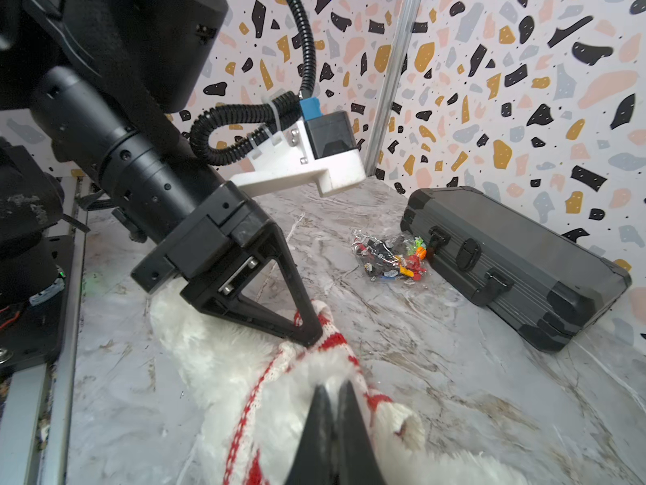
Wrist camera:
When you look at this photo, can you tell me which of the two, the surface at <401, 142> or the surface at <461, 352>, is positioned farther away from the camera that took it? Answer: The surface at <401, 142>
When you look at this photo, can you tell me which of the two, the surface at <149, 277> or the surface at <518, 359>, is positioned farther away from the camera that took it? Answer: The surface at <518, 359>
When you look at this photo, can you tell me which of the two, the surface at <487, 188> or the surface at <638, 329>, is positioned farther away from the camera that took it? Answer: The surface at <487, 188>
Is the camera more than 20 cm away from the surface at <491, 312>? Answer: Yes
